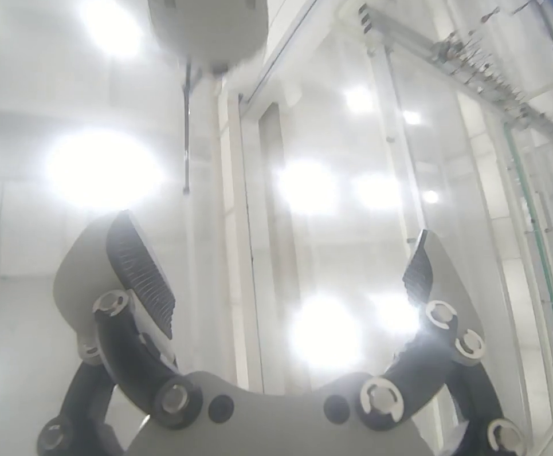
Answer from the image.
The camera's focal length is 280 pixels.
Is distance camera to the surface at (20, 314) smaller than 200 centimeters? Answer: no
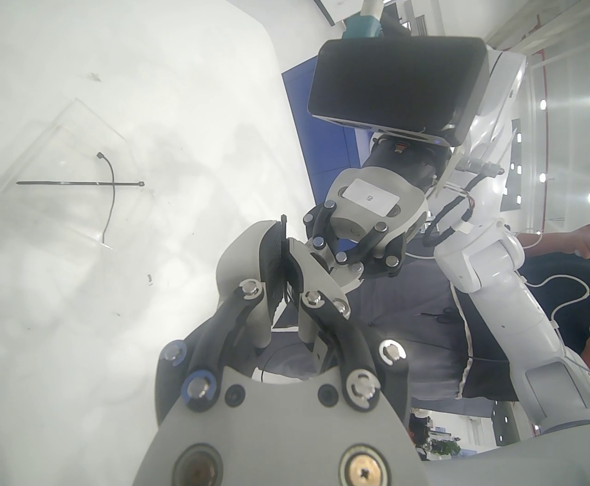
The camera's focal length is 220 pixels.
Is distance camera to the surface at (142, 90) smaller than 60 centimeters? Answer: yes
